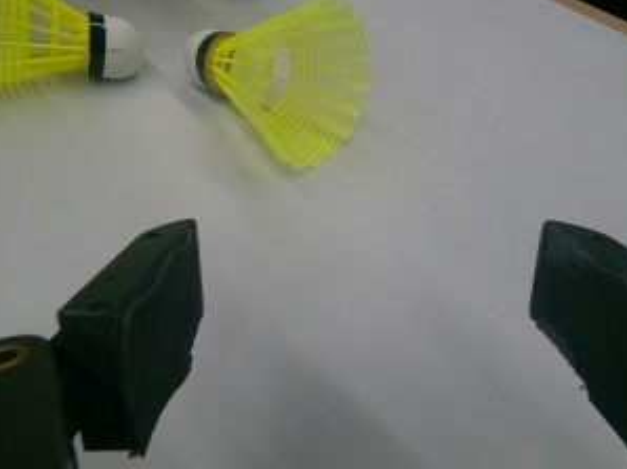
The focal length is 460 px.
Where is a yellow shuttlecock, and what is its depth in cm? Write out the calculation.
Location: (320, 53)
Edge pixels: (268, 22), (309, 167)
Apparent size = √((309 − 268)² + (167 − 22)²) = 151 px
Physical size ≈ 5.9 cm
Depth = focal length × physical size ÷ apparent size = 460 × 5.9 ÷ 151 = 18.0 cm
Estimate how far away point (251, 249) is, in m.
0.161
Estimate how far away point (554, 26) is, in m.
0.340
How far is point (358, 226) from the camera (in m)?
0.176
